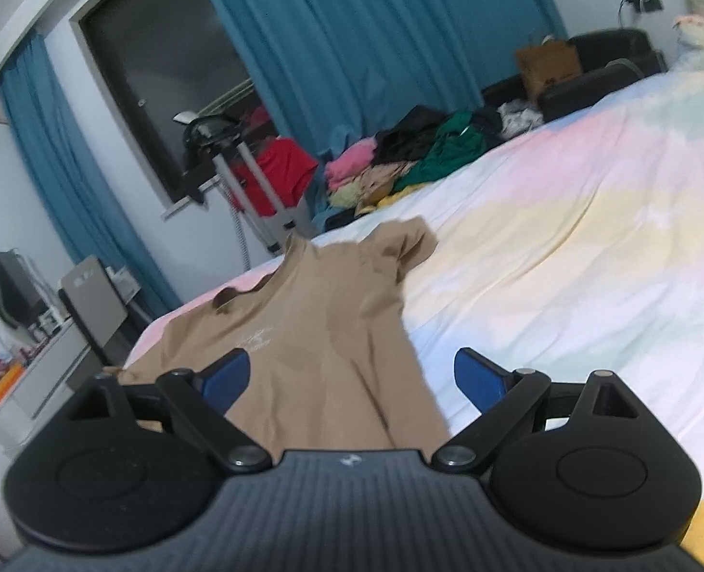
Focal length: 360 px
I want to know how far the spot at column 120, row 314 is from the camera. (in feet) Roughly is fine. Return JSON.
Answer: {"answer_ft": 5}
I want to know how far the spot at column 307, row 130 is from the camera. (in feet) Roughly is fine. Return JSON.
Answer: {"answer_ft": 5}
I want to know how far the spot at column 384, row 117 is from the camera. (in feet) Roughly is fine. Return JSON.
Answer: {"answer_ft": 5}
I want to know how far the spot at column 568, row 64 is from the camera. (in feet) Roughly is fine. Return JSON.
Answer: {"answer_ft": 4}
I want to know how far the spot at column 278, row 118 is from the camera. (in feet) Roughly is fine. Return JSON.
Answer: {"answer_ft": 5}
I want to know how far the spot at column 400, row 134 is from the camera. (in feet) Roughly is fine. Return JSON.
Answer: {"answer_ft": 4}
